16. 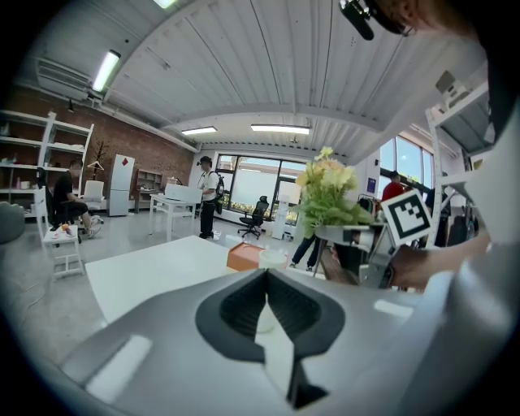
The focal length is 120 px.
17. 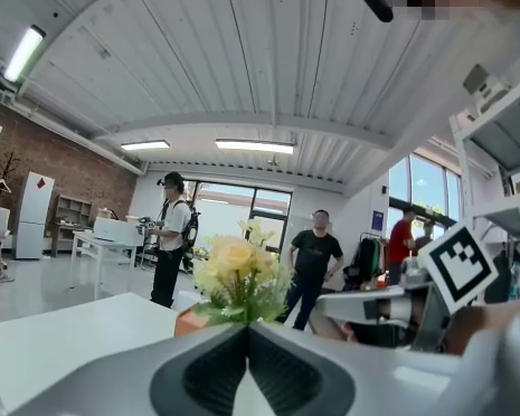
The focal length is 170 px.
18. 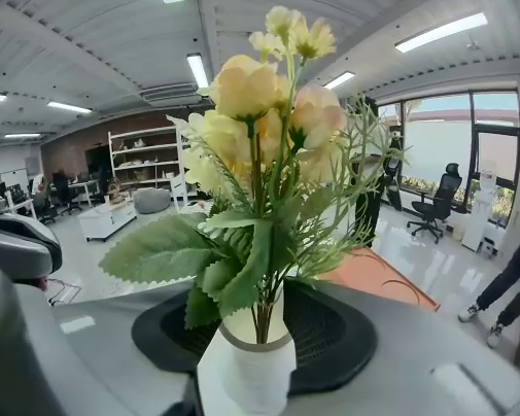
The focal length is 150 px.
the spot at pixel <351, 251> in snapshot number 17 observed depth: 355 centimetres.
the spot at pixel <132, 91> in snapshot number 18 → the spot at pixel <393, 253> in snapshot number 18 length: 542 centimetres.
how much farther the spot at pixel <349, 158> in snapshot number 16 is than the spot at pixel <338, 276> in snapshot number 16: 138 centimetres.
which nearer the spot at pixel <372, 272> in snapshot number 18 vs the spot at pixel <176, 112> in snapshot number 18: The spot at pixel <372, 272> in snapshot number 18.
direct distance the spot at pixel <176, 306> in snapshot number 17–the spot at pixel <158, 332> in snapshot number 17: 199 centimetres.
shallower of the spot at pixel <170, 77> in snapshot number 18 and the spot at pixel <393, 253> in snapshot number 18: The spot at pixel <393, 253> in snapshot number 18.
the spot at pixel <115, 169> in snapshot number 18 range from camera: 301 centimetres.
